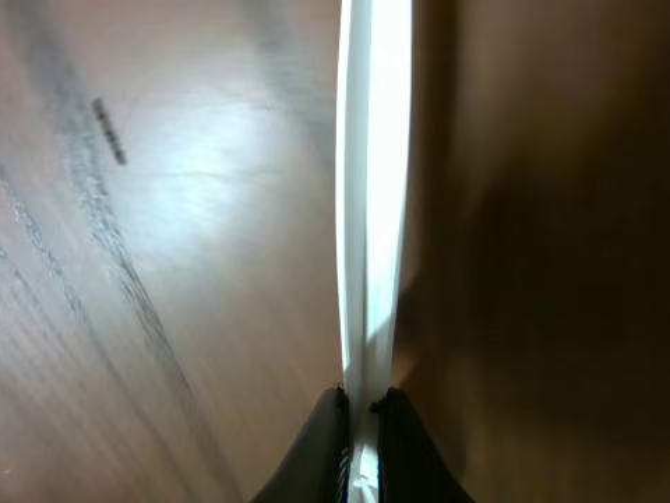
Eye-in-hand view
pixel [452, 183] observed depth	0.089 m.
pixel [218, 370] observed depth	0.124 m.
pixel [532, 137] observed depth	0.082 m.
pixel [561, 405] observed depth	0.109 m.
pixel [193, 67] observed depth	0.088 m.
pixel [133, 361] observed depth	0.127 m.
